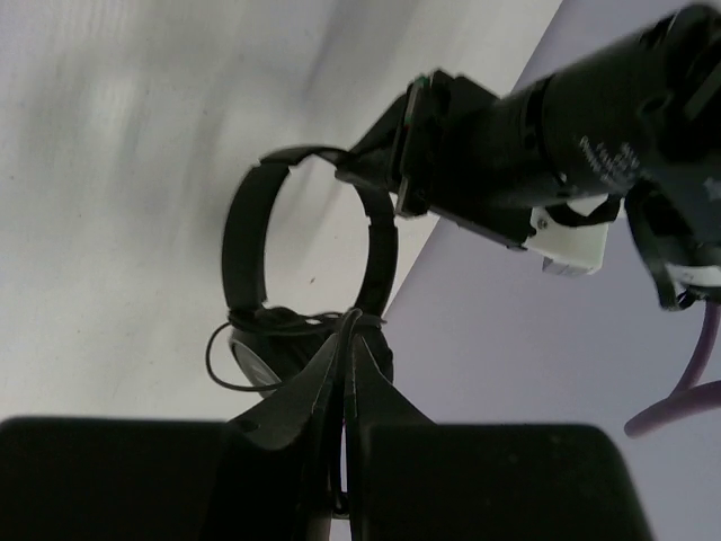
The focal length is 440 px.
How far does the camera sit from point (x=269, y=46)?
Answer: Roughly 286 millimeters from the viewpoint.
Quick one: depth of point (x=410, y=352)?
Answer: 686 millimeters from the camera.
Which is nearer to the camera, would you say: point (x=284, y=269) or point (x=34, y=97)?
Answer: Point (x=34, y=97), it seems.
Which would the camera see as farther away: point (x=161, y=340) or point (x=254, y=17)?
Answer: Point (x=161, y=340) is further.
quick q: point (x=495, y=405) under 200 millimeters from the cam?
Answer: No
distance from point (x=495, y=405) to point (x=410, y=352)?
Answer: Best guess: 145 millimeters.
